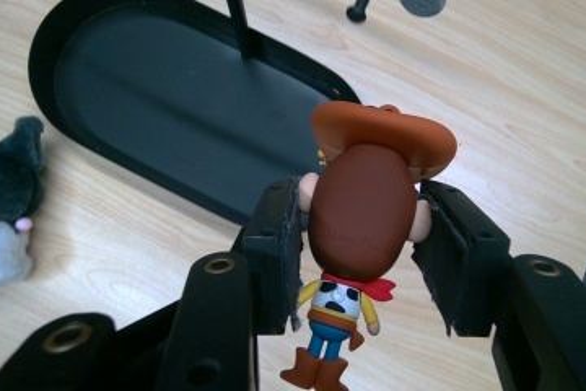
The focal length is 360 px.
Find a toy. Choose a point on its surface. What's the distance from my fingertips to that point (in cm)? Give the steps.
Where the fingertips would meet: at (359, 216), depth: about 11.2 cm
Toy: at (13, 158), depth: about 27.3 cm
Forward = object depth - fingertip depth = 27.3 - 11.2 = 16.1 cm
Right of the fingertips: about -25.6 cm
Down from the fingertips: about -3.5 cm
Distance = sqrt(forward^2 + right^2 + down^2) = sqrt(16.1^2 + (-25.6)^2 + (-3.5)^2) = 30.4 cm
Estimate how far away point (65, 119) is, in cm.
30.7
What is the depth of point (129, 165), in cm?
30.5
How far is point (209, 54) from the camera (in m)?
0.33
